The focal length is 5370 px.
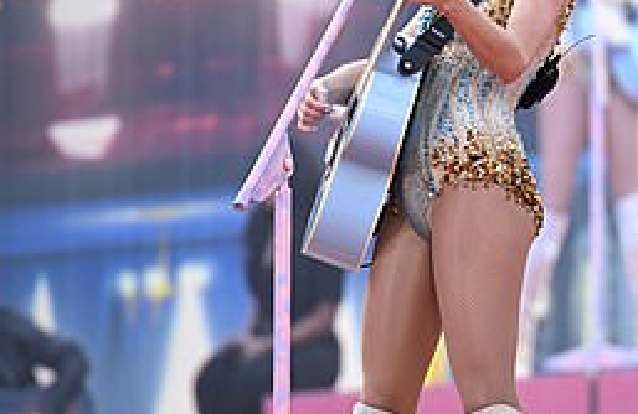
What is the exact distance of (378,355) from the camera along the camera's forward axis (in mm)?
7595

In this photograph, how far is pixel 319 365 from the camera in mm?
22337

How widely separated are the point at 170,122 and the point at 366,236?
16.0 meters

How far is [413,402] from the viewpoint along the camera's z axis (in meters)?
7.61

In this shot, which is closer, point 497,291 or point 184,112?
point 497,291

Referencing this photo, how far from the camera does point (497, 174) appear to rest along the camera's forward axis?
298 inches

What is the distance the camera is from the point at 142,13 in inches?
933

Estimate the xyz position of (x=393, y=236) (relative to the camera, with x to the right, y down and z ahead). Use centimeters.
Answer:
(11, 4, 769)

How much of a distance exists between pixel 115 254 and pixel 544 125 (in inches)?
113

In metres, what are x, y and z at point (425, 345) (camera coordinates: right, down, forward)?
(0.15, 0.20, 7.67)

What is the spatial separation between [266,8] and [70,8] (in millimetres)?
1143

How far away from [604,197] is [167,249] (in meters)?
2.71

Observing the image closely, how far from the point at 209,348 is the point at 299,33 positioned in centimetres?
141

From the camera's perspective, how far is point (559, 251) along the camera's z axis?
21577 mm

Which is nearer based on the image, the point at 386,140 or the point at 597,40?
the point at 386,140

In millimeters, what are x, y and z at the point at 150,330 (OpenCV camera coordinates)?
(-738, 543, 23496)

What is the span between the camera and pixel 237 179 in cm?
2308

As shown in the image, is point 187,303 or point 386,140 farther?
point 187,303

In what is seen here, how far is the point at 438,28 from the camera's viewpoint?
765cm

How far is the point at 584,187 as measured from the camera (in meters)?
21.6

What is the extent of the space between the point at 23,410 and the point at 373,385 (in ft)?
52.8
